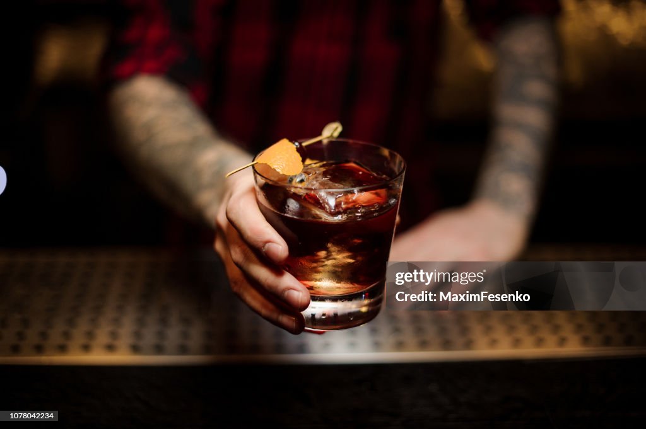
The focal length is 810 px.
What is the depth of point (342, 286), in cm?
48.8
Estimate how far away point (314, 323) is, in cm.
49.2
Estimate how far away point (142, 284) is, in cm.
65.7
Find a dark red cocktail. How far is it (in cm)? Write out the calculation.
Position in the image: (337, 225)
Edges: (333, 140), (340, 327)
Size in the image = √((340 - 333)² + (327 - 140)²) = 187 px
True size ≈ 11.2 cm
Distance = focal length · true size / size in the image = 810 · 11.2 / 187 = 48.5 cm
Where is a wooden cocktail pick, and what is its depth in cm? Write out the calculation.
Position in the image: (289, 153)
Edges: (225, 176), (342, 128)
Size in the image = √((342 - 225)² + (176 - 128)²) = 126 px
True size ≈ 7.3 cm
Distance = focal length · true size / size in the image = 810 · 7.3 / 126 = 46.9 cm
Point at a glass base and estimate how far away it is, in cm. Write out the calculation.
Position in the image: (344, 309)
Edges: (305, 320), (383, 298)
Size in the image = √((383 - 305)² + (320 - 298)²) = 81 px
True size ≈ 5.0 cm
Distance = focal length · true size / size in the image = 810 · 5.0 / 81 = 50.0 cm
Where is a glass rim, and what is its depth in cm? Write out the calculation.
Position in the image: (339, 189)
Edges: (253, 176), (405, 165)
Size in the image = √((405 - 253)² + (176 - 165)²) = 152 px
True size ≈ 8.9 cm
Distance = focal length · true size / size in the image = 810 · 8.9 / 152 = 47.4 cm
